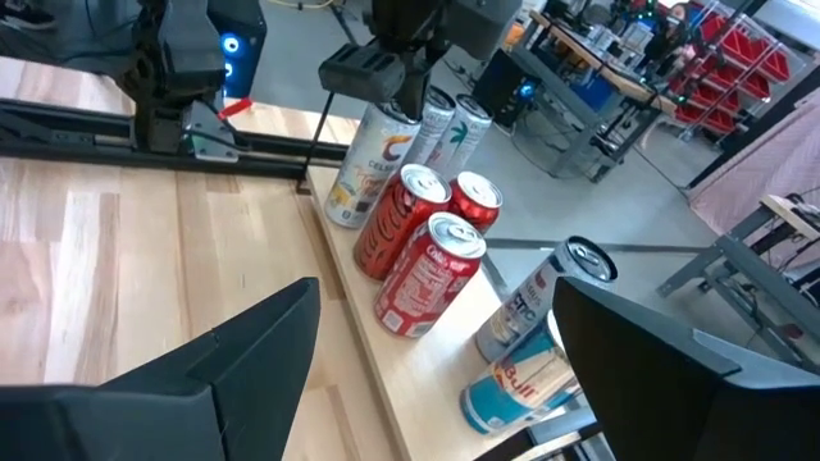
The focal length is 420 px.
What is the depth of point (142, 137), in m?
0.469
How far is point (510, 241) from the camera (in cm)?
231.8
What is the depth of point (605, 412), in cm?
8.6
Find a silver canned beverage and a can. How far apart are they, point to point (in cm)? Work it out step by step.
Silver canned beverage: pixel (579, 260), depth ≈ 36.2 cm
Can: pixel (445, 249), depth ≈ 34.5 cm
Offset across the image ≈ 11.9 cm
Depth offset = 36.2 − 34.5 = 1.7 cm
Total distance = √(offset across the image² + depth offset²) = √(11.9² + 1.7²) = 12.0 cm
